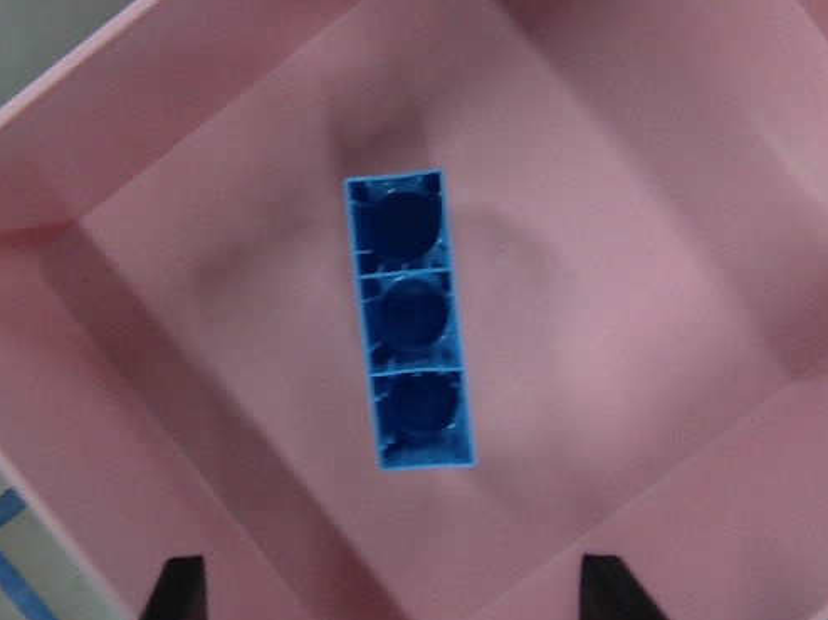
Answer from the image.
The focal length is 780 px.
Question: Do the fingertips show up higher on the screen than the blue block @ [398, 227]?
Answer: No.

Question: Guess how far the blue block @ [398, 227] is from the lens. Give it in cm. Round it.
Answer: 26 centimeters.

